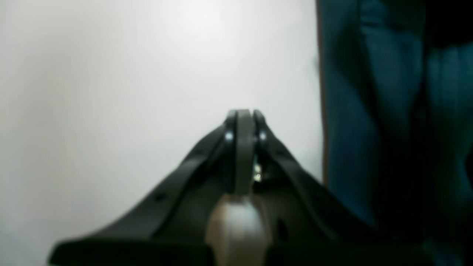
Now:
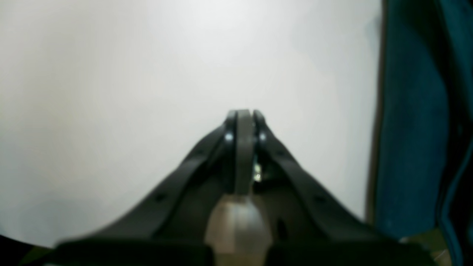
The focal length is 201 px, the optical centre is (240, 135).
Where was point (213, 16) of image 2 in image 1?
[157, 43]
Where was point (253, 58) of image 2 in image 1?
[202, 85]
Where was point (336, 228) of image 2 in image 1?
on the gripper
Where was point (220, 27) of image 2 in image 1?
[166, 54]
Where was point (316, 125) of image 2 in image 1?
hidden
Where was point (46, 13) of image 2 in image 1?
out of view
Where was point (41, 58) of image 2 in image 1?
out of view
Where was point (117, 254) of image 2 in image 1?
on the gripper
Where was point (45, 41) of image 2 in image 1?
out of view
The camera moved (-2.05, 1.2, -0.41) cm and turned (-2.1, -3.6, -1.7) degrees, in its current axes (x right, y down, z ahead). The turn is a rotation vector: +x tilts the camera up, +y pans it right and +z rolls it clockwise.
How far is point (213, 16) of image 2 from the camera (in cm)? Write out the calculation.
Same point in image 1: (157, 43)
Lens distortion: small
Corrected for the turn = (157, 43) rotated by (2.1, 3.6, 1.7) degrees = (173, 34)
Parallax in x = 173 - 213 = -40 px
Pixels from centre = 173 - 240 = -67 px
Depth = (focal length × move right - pixels from centre × move ahead) / parallax = (201 × (-2.05) - (-67) × (-0.41)) / (-40) = (-412.05 - 27.47) / (-40) = -439.52 / (-40) = 11.0 cm
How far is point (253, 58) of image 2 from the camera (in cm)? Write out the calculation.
Same point in image 1: (202, 85)
Lens distortion: small
Corrected for the turn = (202, 85) rotated by (2.1, 3.6, 1.7) degrees = (216, 77)
Parallax in x = 216 - 253 = -37 px
Pixels from centre = 216 - 240 = -24 px
Depth = (focal length × move right - pixels from centre × move ahead) / parallax = (201 × (-2.05) - (-24) × (-0.41)) / (-37) = (-412.05 - 9.84) / (-37) = -421.89 / (-37) = 11.4 cm
